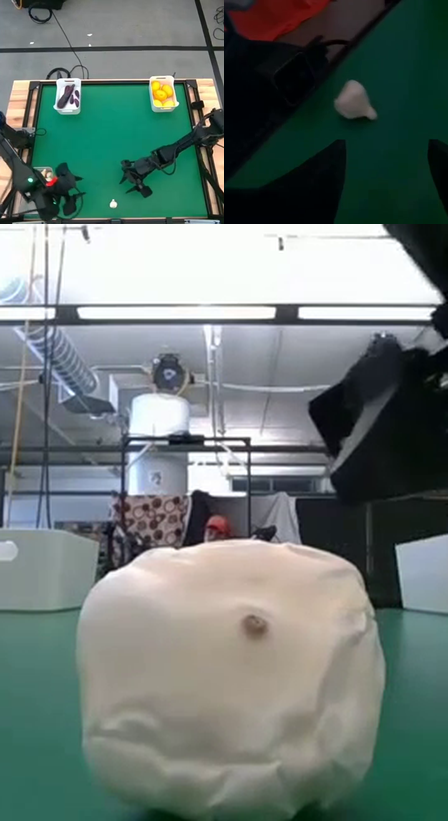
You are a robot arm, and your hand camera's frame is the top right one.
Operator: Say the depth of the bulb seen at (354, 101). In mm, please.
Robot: around 180 mm
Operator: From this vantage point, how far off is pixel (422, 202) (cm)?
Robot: around 13.5 cm
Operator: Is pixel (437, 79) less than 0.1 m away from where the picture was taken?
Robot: no
